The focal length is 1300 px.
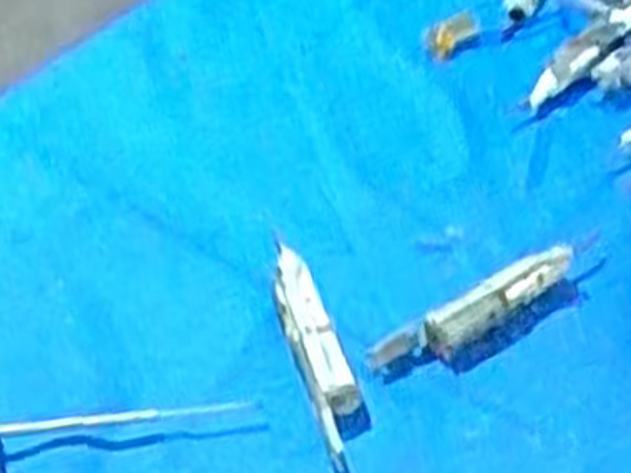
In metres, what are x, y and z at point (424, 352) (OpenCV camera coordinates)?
(0.047, 0.050, 0.561)

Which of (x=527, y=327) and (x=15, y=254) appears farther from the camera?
(x=15, y=254)

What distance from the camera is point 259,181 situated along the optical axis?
718mm

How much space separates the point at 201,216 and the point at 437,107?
0.155 m

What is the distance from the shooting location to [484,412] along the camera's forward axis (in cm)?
53.7

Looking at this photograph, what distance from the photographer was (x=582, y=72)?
72.9 centimetres

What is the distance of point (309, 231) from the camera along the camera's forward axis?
0.686 meters

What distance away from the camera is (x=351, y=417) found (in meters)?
0.532

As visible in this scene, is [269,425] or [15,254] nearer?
[269,425]

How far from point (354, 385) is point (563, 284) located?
115mm

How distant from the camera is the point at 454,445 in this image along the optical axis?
526mm

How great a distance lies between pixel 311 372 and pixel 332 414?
21mm

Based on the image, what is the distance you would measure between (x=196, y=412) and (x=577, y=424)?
0.514 feet

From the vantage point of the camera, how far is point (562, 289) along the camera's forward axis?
0.586 metres

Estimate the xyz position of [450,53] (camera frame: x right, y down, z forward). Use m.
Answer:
(0.081, -0.109, 0.775)

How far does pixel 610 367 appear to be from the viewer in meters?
0.551

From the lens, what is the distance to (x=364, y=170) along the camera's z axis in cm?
71.8

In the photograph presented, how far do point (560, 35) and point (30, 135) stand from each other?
1.101 ft

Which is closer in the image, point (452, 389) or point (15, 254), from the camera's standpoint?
point (452, 389)

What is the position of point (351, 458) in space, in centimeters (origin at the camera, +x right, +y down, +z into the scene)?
(1.4, 9.0, 52.1)

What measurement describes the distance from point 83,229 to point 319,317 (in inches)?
6.21
